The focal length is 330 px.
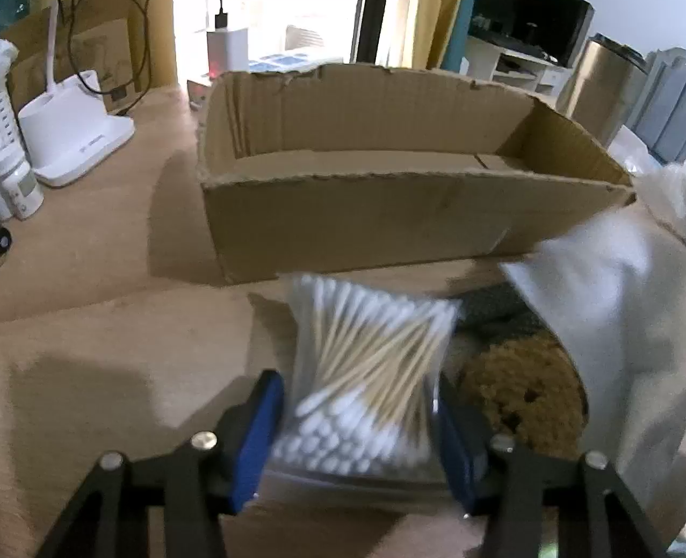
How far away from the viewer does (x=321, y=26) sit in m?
1.811

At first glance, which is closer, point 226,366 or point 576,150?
point 226,366

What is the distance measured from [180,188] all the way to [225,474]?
0.195 metres

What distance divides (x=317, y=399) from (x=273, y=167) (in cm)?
16.2

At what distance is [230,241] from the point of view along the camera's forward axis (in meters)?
0.127

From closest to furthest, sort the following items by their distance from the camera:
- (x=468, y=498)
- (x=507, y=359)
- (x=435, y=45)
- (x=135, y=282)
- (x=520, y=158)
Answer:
(x=468, y=498), (x=507, y=359), (x=135, y=282), (x=520, y=158), (x=435, y=45)

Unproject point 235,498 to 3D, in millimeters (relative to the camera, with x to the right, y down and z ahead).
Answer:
(-25, 50, 61)

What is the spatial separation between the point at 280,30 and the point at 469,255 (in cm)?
258.9

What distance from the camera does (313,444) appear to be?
0.305 ft

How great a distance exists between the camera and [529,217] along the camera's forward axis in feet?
0.500

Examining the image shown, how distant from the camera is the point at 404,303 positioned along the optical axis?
0.126m

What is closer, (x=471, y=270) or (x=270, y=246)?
(x=270, y=246)

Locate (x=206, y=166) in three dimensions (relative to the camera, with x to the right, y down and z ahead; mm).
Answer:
(-51, -43, 112)

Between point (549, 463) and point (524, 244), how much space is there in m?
0.147

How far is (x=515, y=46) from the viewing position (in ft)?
3.213

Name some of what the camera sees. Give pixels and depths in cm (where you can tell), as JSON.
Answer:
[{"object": "open cardboard box", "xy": [380, 176], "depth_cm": 11.1}, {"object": "wooden table", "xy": [85, 358], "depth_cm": 12.3}, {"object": "white towel", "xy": [638, 315]}, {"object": "yellow sponge", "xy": [520, 385], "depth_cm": 10.0}]

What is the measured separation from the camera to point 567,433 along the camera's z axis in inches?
3.39

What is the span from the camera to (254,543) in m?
0.090
